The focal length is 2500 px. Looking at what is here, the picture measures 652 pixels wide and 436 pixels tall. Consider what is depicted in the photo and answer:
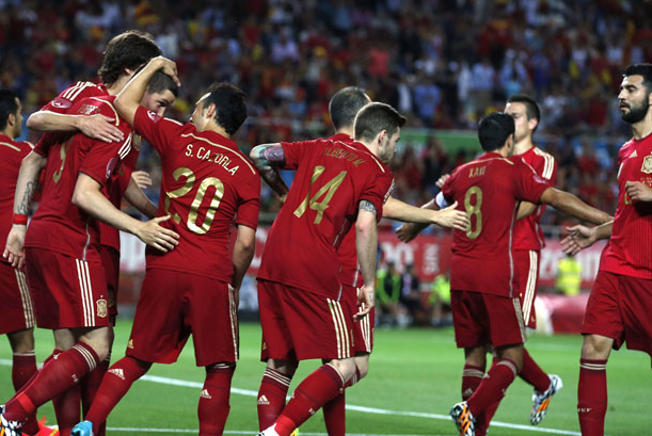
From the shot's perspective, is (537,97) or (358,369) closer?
(358,369)

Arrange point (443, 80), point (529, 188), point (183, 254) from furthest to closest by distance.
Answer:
point (443, 80) → point (529, 188) → point (183, 254)

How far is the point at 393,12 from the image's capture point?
70.9 meters

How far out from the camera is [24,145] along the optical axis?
17.4m

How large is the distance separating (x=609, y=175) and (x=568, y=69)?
33.4 ft

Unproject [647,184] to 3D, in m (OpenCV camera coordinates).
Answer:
(2.13, -0.22, 16.56)

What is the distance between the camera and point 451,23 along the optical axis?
70231 mm

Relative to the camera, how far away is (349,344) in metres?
14.7

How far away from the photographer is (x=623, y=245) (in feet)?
54.3

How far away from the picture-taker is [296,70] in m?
62.1

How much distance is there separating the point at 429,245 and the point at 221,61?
827 cm

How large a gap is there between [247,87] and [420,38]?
10218 millimetres

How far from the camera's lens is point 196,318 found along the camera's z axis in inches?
566

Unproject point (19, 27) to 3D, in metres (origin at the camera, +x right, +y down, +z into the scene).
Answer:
(-6.89, -4.30, 56.18)

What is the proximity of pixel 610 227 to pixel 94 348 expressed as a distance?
4.40 m

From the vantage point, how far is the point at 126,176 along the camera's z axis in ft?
50.3

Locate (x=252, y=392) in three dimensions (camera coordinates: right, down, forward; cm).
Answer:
(-76, 180, 2563)

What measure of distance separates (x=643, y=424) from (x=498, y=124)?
199 inches

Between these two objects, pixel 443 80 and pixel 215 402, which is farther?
pixel 443 80

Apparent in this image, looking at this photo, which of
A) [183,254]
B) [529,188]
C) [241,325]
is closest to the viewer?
[183,254]

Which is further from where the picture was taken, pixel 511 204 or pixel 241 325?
pixel 241 325

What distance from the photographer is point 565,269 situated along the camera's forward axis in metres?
54.8

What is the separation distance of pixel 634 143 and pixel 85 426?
199 inches
